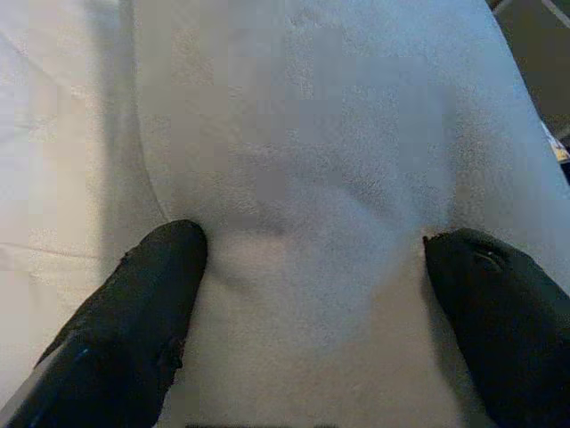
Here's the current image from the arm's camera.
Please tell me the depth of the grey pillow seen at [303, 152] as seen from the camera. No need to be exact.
Roughly 87 millimeters.
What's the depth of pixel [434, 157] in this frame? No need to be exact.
Roughly 94 millimeters.
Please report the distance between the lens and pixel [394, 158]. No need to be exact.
Roughly 91 millimeters.
